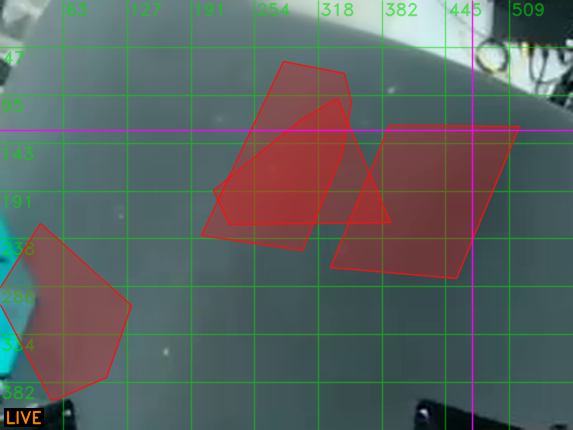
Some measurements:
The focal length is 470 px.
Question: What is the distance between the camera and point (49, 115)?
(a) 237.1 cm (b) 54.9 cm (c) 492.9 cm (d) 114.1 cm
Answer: b

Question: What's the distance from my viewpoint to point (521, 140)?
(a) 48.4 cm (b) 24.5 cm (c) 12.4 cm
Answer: b

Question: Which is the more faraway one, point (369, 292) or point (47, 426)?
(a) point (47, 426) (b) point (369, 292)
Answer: b

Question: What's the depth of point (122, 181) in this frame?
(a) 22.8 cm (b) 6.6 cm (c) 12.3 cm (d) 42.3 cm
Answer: d

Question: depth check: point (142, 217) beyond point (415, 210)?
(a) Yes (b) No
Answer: a

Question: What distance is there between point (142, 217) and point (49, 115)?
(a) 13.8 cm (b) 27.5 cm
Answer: b

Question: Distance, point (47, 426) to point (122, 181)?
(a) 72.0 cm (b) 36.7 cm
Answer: b

